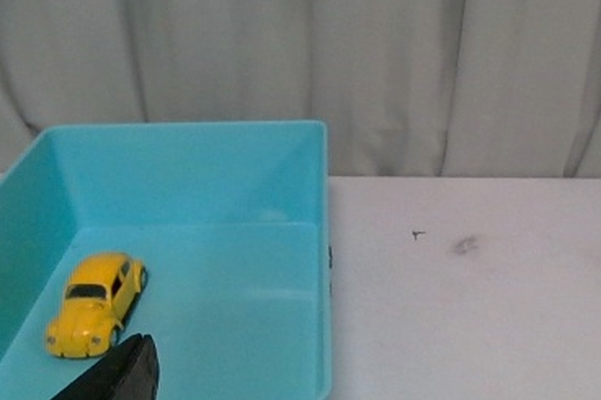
Prompt: Longest side of the yellow beetle toy — how long?
Response: Maybe 8.4 cm.

Prompt: is the yellow beetle toy over 11 cm wide
Response: No

Prompt: Quick one: depth of the yellow beetle toy?
Response: Depth: 44.8 cm.

